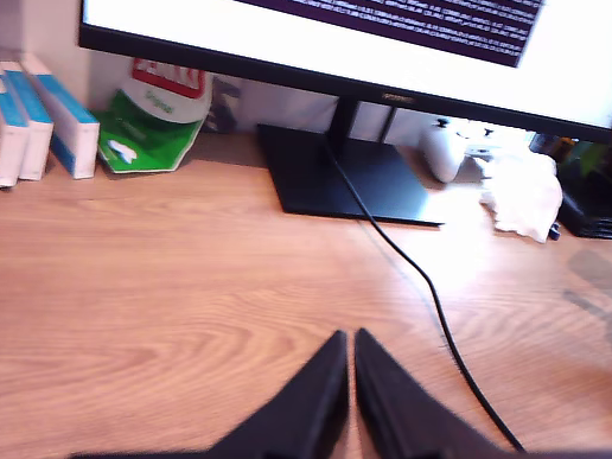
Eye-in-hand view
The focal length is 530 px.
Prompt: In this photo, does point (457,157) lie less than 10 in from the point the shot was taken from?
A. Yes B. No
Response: B

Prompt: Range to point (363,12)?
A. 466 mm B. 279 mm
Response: A

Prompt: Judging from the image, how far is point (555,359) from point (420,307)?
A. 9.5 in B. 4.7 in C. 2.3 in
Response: B

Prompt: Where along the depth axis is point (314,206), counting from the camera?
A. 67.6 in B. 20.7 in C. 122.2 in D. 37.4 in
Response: B

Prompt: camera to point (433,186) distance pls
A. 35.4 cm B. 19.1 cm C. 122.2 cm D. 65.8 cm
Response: D

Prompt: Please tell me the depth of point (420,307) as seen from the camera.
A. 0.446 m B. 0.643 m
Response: A

